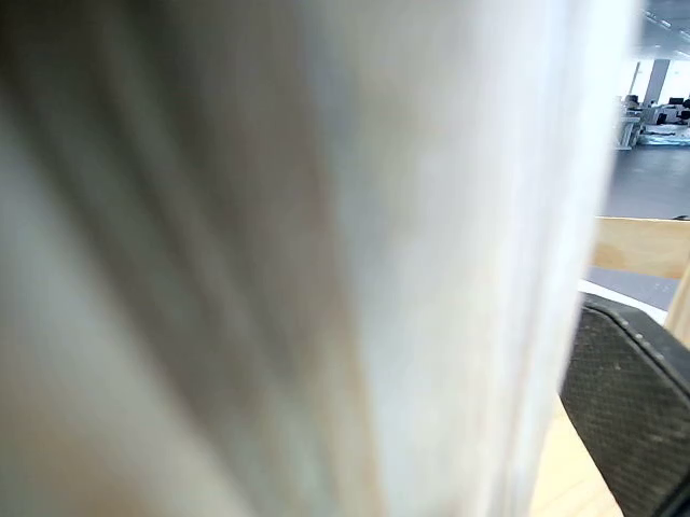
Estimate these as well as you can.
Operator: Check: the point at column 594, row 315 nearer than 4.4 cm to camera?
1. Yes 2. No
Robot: 2
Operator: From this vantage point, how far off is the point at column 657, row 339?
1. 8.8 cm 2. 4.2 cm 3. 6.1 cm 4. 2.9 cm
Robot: 3
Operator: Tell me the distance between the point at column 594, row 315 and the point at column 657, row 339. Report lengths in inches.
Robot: 0.4 in.
